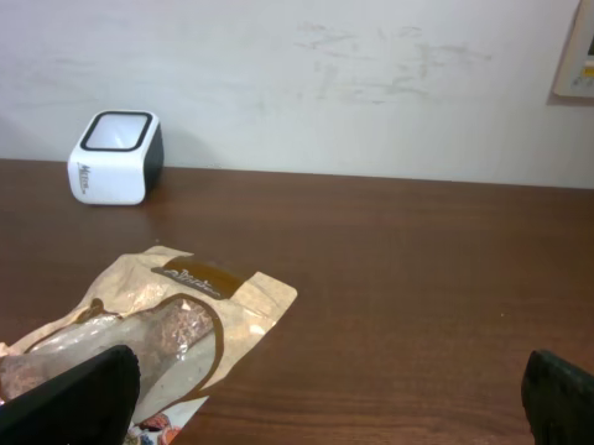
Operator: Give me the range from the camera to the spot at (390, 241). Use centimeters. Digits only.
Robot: 46.1
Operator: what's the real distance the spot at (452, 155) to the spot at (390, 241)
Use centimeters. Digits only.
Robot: 23.7
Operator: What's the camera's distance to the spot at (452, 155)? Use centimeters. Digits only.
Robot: 60.9
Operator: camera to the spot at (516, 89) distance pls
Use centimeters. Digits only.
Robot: 55.4
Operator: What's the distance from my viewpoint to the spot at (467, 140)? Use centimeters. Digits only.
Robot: 59.6
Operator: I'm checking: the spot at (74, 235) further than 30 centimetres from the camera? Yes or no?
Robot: yes
